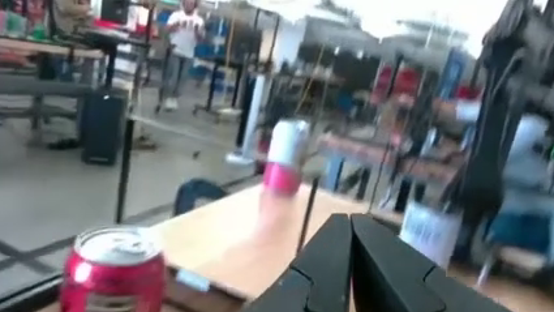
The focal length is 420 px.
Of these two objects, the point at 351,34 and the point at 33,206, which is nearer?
the point at 33,206

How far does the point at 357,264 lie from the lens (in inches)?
3.40

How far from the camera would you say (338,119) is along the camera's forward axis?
4193 millimetres

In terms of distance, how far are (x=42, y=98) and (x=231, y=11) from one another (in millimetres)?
1993

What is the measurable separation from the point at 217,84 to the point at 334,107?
4.416ft

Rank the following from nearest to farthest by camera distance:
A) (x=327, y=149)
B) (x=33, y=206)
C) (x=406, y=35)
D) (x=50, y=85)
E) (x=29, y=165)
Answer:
(x=327, y=149) → (x=33, y=206) → (x=29, y=165) → (x=50, y=85) → (x=406, y=35)

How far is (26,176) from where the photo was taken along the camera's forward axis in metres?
3.00

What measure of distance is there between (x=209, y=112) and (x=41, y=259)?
274.5 centimetres

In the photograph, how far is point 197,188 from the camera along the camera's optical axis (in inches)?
27.79

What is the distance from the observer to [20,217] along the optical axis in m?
2.42

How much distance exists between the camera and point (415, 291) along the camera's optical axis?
6.4 centimetres

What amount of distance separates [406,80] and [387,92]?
21.3 cm

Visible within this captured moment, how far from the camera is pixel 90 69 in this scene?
390.5cm

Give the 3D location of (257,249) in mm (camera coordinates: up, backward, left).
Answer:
(-113, -512, 23)

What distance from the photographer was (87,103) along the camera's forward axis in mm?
3575

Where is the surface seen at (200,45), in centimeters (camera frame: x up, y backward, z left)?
(119.8, -465.8, 82.0)

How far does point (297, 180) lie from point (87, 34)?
3601 millimetres

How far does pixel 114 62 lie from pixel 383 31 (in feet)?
8.72

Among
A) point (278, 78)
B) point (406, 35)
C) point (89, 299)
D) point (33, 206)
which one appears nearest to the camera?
point (89, 299)

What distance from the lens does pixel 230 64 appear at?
4623mm

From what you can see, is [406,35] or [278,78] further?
[278,78]

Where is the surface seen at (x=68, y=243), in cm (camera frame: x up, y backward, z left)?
(-44.6, -223.7, 105.9)

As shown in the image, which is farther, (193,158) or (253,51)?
(253,51)
